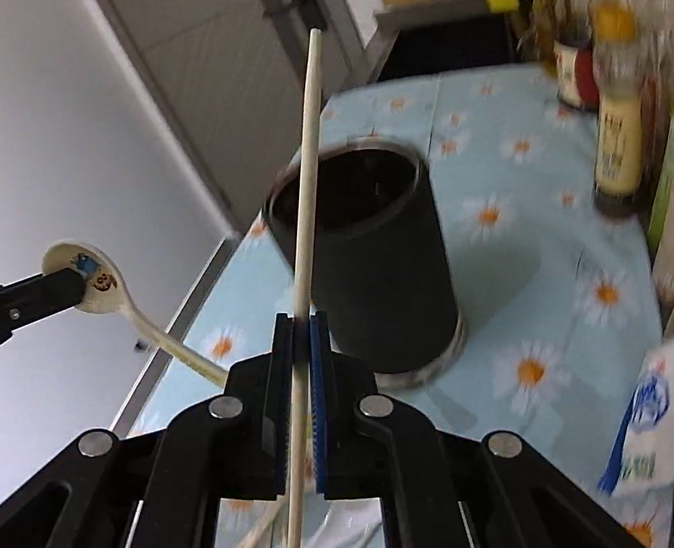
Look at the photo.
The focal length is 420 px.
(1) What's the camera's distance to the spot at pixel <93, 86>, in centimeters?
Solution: about 127.4 cm
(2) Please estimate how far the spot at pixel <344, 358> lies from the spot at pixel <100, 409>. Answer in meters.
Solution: about 1.663 m
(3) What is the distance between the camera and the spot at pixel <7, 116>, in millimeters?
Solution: about 974 mm
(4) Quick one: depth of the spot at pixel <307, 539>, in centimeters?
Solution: about 25.5 cm
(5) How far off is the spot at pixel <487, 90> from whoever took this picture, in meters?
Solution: about 0.590 m
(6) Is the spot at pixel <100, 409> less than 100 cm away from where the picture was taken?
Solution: no
